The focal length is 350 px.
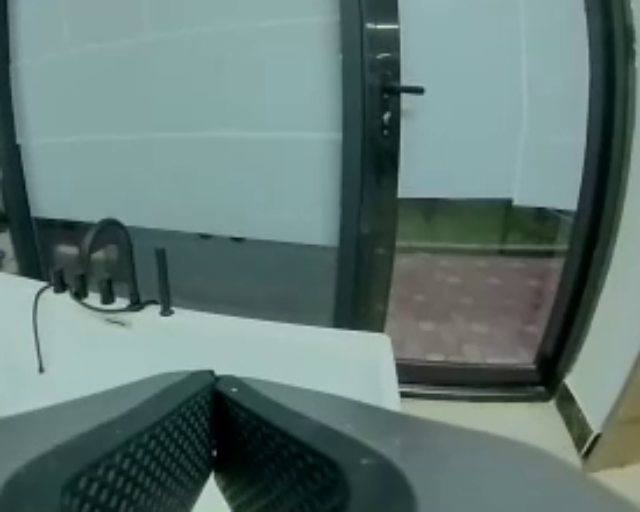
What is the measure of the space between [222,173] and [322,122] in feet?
1.359

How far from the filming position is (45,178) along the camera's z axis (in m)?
1.309

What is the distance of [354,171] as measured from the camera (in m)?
1.152

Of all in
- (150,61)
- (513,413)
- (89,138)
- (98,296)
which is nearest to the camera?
(98,296)

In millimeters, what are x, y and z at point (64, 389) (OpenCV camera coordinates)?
(-811, 480, 944)

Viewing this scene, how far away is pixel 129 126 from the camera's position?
1.190 meters

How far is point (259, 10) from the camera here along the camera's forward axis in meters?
1.002

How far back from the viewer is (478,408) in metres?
1.459

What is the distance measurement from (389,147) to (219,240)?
0.737m

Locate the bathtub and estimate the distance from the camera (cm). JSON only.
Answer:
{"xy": [161, 354], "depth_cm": 89.7}

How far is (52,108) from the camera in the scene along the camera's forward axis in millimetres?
1170

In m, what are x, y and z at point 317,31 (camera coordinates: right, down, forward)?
(0.024, -0.728, 1.027)

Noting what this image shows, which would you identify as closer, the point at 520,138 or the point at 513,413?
the point at 520,138

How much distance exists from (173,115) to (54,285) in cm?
75.1

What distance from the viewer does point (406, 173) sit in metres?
1.167

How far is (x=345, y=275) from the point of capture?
131.3 centimetres

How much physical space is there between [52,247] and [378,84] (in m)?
1.712

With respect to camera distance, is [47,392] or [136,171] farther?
[136,171]
